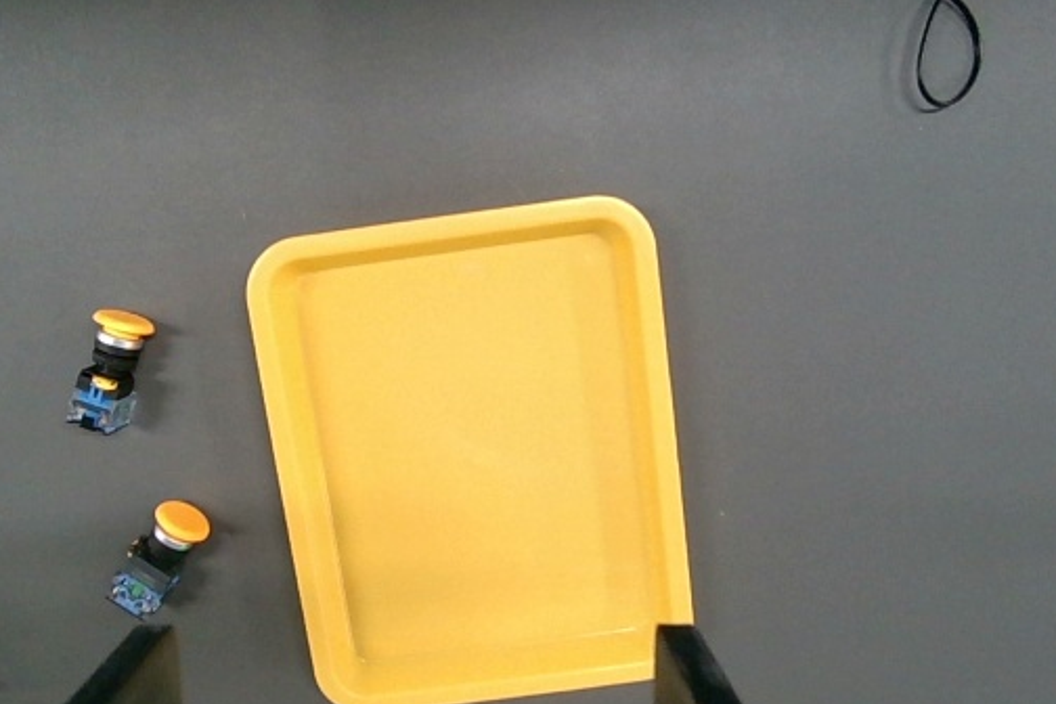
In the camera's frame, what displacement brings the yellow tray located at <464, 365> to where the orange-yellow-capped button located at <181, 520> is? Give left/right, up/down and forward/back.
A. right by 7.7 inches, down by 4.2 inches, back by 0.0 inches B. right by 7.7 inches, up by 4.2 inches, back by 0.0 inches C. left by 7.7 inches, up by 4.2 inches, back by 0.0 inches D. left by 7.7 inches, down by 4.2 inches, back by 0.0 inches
D
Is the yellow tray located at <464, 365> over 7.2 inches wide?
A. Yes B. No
A
